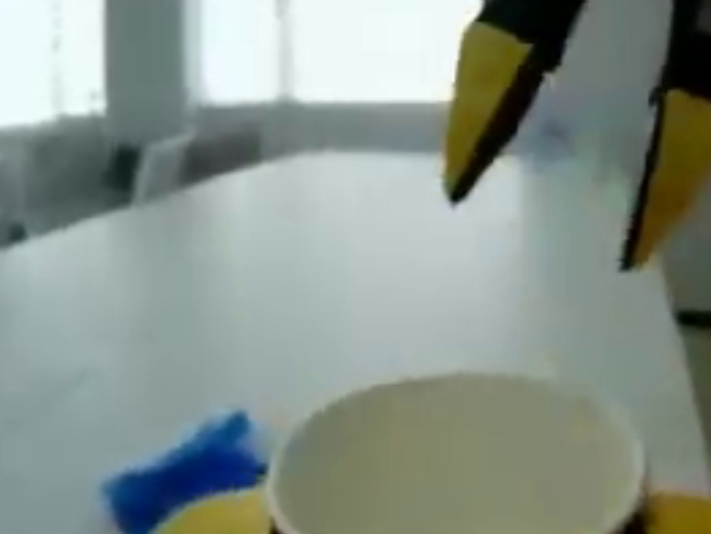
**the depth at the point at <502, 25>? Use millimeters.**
Roughly 146 mm.

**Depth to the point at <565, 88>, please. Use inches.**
Roughly 86.2 in.

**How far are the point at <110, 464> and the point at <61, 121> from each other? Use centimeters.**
Roughly 361.8 cm.

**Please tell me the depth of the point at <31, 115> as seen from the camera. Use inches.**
Roughly 136.6 in.

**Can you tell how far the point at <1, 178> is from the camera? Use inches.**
Roughly 92.6 in.

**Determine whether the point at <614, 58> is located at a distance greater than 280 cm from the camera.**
No.

